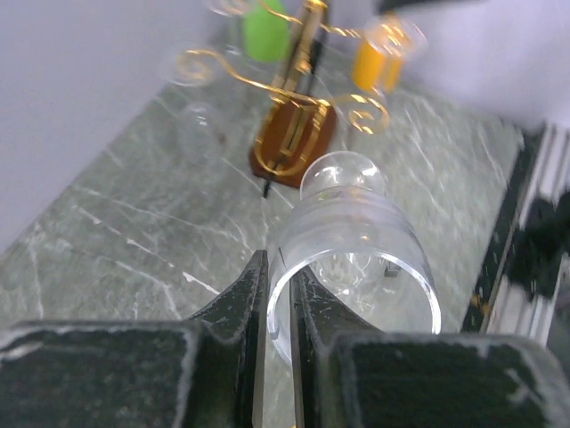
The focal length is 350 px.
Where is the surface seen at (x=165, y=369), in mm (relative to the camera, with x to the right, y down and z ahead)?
(-12, 15, 34)

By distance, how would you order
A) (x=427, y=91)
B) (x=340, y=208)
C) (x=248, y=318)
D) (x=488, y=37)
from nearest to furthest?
(x=248, y=318) → (x=340, y=208) → (x=488, y=37) → (x=427, y=91)

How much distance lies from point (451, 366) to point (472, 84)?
87.6cm

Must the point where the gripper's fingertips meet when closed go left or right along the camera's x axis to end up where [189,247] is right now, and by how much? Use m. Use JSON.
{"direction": "left", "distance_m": 0.160}

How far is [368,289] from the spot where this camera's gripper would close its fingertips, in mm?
54

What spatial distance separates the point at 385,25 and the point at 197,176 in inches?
15.43

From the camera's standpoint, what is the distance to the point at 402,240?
0.141 metres

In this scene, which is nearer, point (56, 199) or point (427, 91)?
point (56, 199)

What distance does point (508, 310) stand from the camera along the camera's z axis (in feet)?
1.860

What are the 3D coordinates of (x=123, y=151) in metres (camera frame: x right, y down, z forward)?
(-0.305, -0.124, 0.658)

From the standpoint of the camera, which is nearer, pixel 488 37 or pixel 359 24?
pixel 488 37

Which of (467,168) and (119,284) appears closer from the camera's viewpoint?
(119,284)

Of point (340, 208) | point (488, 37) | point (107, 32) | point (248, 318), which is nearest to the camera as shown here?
point (248, 318)

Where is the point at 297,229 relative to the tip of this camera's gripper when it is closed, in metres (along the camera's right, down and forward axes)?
(0.004, -0.013, -0.002)

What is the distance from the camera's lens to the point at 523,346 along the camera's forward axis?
0.109 ft

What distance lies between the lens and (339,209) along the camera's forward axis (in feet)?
0.495

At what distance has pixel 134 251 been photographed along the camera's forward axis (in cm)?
57.8

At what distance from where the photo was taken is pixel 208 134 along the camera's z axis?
68.6 centimetres

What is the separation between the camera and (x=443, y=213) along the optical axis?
0.639 m

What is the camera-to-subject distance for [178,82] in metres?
0.383

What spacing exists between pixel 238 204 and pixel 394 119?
376 millimetres

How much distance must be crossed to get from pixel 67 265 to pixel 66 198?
0.413 ft

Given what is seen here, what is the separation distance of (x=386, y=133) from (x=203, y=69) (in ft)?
1.424

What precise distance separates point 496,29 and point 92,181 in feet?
2.626

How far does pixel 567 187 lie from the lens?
2.221ft

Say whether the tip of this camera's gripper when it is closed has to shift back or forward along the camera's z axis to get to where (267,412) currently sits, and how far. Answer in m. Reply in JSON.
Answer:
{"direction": "forward", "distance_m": 0.340}

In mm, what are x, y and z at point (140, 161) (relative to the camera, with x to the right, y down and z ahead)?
(-269, -102, 650)
